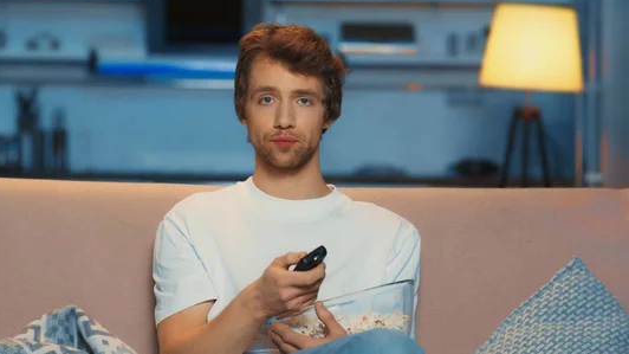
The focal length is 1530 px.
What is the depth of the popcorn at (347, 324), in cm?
223.6
